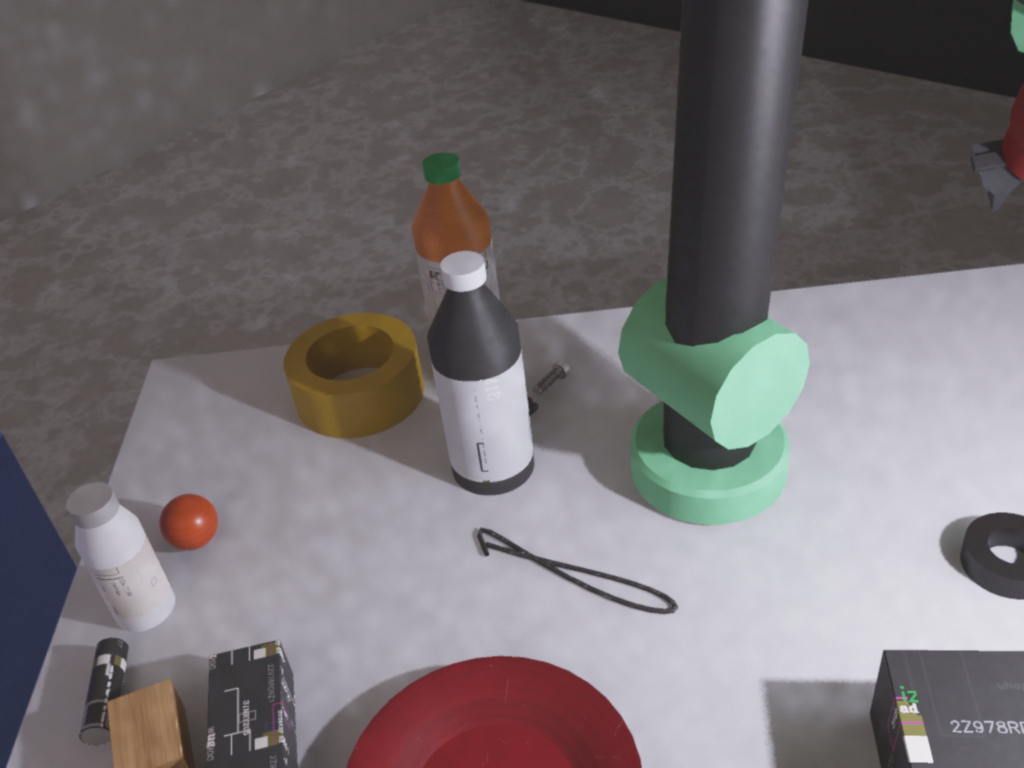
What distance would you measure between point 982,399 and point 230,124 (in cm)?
283.4

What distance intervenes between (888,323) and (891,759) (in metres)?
0.450

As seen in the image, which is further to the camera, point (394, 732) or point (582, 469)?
point (582, 469)

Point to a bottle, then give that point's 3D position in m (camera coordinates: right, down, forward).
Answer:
[480, 381], at (-0.022, -0.002, 0.727)

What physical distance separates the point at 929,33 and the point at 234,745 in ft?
9.571

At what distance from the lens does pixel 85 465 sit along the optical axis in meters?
2.044

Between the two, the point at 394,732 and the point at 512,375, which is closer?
the point at 394,732

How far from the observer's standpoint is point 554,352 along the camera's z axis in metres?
0.931

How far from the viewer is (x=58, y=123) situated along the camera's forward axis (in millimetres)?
2902

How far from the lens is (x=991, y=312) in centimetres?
91.3

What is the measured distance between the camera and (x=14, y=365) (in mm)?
2335

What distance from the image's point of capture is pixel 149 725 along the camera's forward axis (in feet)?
2.074

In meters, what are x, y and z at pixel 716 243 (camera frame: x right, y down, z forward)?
(0.126, -0.086, 0.634)

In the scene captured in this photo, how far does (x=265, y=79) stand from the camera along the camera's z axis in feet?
11.087

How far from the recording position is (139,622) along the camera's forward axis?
72.5 centimetres

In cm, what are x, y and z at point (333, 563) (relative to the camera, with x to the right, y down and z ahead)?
(-13.2, 13.3, 76.2)

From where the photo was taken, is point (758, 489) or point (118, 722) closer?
point (118, 722)

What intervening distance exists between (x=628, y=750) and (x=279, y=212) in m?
2.366
